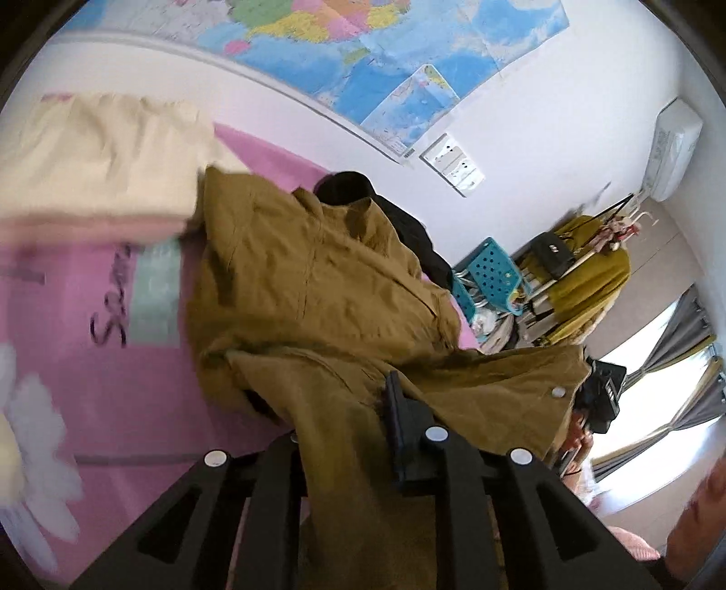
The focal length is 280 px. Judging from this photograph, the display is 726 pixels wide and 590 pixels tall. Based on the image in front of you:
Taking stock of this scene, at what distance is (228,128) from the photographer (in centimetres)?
34.8

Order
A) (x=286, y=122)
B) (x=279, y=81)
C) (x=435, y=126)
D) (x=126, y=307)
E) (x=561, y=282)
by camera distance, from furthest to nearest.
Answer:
(x=561, y=282) > (x=435, y=126) > (x=286, y=122) > (x=279, y=81) > (x=126, y=307)

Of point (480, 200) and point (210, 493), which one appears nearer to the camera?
point (210, 493)

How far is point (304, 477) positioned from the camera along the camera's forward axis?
7.5 cm

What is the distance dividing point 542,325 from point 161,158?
1.416 m

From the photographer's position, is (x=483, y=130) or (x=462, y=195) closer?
(x=483, y=130)

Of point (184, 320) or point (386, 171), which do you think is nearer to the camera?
point (184, 320)

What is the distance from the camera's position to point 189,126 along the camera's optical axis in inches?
8.53

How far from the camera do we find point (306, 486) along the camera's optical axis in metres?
0.073

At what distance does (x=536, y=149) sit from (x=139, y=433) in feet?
3.259

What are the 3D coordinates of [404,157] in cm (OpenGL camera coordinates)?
(9.5, 34.0, -54.1)

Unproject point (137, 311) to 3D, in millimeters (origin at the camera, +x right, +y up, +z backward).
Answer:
(-188, 0, -179)

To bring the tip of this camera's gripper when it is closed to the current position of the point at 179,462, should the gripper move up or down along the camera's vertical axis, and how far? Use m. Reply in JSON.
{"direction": "down", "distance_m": 0.072}

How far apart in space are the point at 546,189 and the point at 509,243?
0.327 m

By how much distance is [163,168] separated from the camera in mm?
181

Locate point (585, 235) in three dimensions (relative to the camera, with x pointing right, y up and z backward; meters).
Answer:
(1.027, 0.351, -0.932)

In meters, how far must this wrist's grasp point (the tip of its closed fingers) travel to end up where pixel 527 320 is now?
1.368

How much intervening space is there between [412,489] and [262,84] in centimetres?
51.0

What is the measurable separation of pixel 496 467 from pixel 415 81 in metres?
0.562

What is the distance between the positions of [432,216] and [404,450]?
0.783m

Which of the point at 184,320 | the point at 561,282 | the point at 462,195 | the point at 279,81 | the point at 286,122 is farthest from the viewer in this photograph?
the point at 561,282

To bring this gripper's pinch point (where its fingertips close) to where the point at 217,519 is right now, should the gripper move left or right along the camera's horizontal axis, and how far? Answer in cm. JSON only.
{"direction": "left", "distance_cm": 3.5}

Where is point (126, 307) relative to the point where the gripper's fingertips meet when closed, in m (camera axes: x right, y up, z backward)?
(-0.195, 0.039, -0.042)

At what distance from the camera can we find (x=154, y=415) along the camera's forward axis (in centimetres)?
15.3

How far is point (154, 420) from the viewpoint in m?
0.150

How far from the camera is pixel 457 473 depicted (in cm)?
6.3

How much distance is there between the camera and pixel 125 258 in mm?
186
